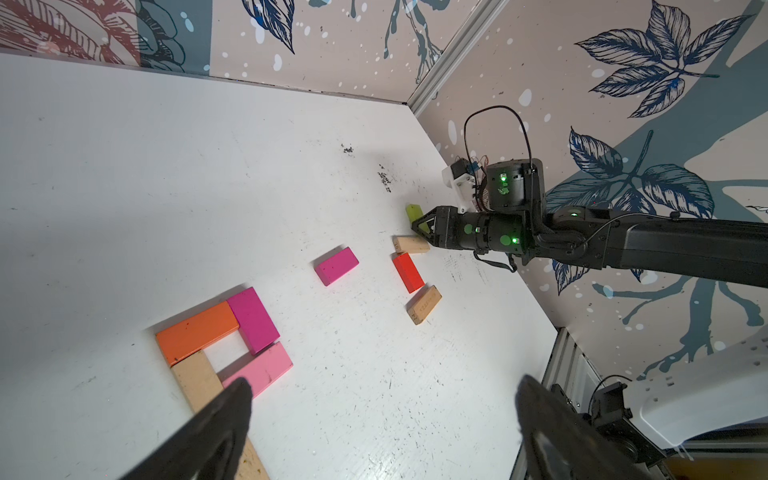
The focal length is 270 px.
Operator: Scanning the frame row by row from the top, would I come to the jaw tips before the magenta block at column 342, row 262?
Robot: no
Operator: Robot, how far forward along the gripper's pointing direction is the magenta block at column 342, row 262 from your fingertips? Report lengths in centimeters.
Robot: 26.0
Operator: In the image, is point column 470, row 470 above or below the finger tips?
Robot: below
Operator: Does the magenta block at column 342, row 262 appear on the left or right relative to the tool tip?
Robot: left
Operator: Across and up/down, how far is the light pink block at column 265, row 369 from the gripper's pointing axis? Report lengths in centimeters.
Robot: 11.5 left; 14.3 down
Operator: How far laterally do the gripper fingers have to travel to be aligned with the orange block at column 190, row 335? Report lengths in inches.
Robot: 6.9 left
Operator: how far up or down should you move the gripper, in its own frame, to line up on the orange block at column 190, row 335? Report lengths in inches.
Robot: 3.9 down
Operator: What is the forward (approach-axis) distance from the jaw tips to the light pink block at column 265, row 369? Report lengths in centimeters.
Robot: 11.9
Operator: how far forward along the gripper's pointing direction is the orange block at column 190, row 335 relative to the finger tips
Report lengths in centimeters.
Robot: 11.7
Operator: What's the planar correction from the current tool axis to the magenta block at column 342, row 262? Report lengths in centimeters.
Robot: 5.6 left; 11.6 down
